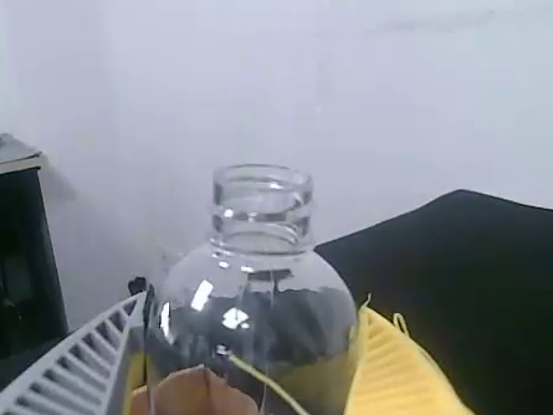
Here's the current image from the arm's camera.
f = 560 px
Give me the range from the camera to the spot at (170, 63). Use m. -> About 1.152 meters
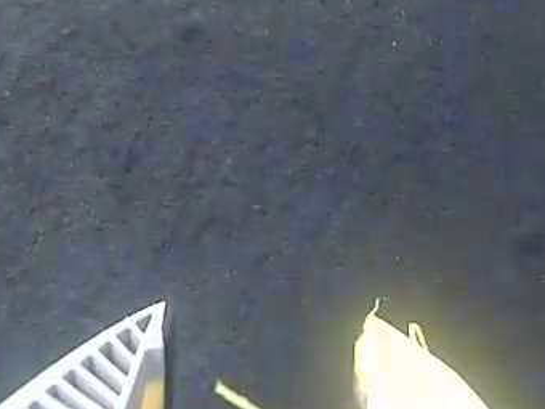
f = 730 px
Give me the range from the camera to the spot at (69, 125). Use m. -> About 0.232 meters
